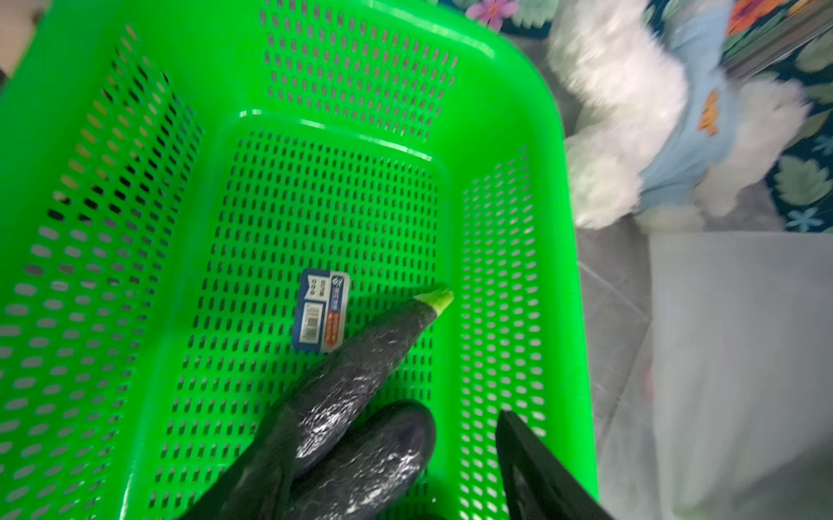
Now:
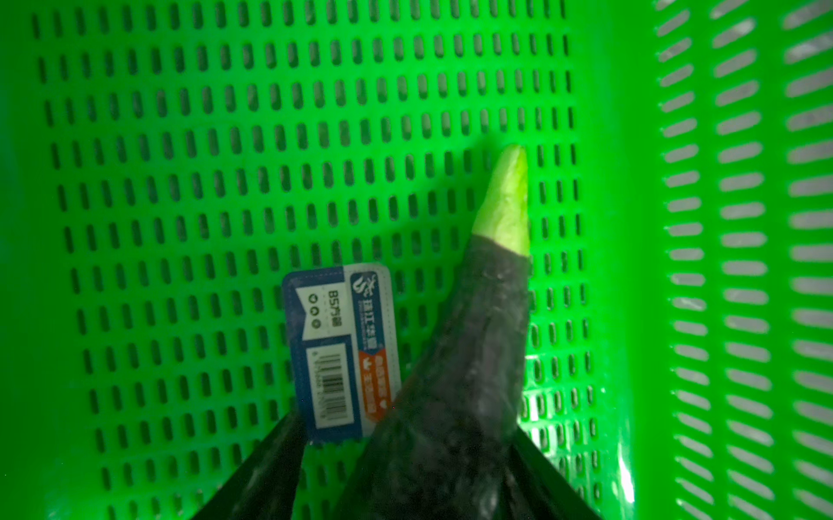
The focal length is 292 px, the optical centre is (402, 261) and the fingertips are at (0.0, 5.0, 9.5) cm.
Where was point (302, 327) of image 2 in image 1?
[305, 292]
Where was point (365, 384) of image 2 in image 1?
[327, 325]
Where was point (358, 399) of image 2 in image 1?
[322, 332]
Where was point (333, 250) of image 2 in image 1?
[327, 264]
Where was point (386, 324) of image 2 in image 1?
[343, 301]
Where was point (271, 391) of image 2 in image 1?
[283, 319]
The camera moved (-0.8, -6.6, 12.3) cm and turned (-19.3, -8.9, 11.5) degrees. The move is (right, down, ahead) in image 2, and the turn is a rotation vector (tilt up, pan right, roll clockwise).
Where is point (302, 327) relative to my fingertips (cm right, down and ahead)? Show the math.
Match in image 1: (305, 292)
Lens distortion: small
Without the rotation = (305, 292) rotated by (19.3, 8.9, -11.5) degrees = (351, 208)
Shift in y = 208 - 327 = -119 px
Pixels from centre = 208 - 261 = -53 px
Depth = (focal length * move down - pixels from centre * move ahead) / shift = (292 * (-6.6) - (-53) * 12.3) / (-119) = (-1927.2 - (-651.9)) / (-119) = -1275.3 / (-119) = 10.7 cm
Right of the camera = (x - centre x) * depth / focal length = (302 - 402) * 10.7 / 292 = -3.7 cm
Down from the camera = (y - centre y) * depth / focal length = (327 - 261) * 10.7 / 292 = 2.4 cm
Offset = (right, down, depth) - fingertips = (-3.7, 2.4, 10.7) - (0.0, 5.0, 9.5) = (-3.7, -2.6, 1.2) cm
Would the fingertips close on that exact spot? no
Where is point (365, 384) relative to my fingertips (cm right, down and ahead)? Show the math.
Match in image 1: (327, 325)
Lens distortion: small
Without the rotation = (327, 325) rotated by (19.3, 8.9, -11.5) degrees = (379, 234)
Shift in y = 234 - 384 = -150 px
Pixels from centre = 234 - 261 = -27 px
Depth = (focal length * move down - pixels from centre * move ahead) / shift = (292 * (-6.6) - (-27) * 12.3) / (-150) = (-1927.2 - (-332.1)) / (-150) = -1595.1 / (-150) = 10.6 cm
Right of the camera ≈ -1.4 cm
Down from the camera ≈ 4.2 cm
Offset = (right, down, depth) - fingertips = (-1.4, 4.2, 10.6) - (0.0, 5.0, 9.5) = (-1.4, -0.8, 1.1) cm
Would the fingertips close on that exact spot? maybe
